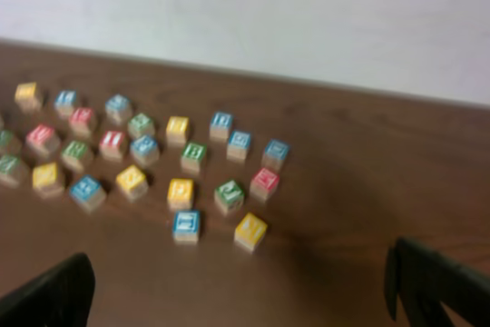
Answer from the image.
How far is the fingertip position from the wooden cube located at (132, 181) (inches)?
13.5 inches

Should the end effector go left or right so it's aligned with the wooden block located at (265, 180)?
right

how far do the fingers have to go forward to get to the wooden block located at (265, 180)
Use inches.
11.5 inches

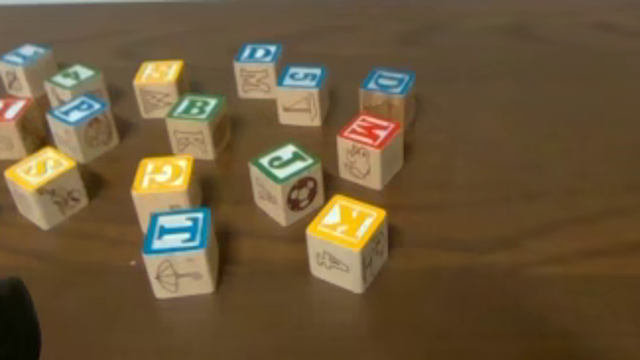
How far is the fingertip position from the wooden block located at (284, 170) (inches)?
10.0 inches

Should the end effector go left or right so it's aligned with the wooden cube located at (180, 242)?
left

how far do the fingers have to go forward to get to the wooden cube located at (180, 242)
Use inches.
6.8 inches

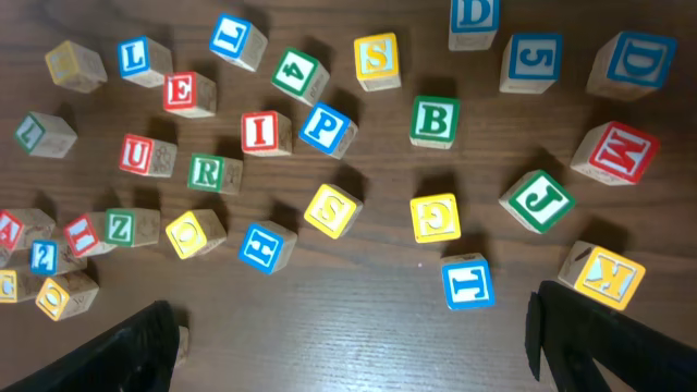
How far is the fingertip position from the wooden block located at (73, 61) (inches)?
14.1 inches

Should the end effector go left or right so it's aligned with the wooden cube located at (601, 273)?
right

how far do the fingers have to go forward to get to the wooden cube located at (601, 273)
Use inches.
4.1 inches

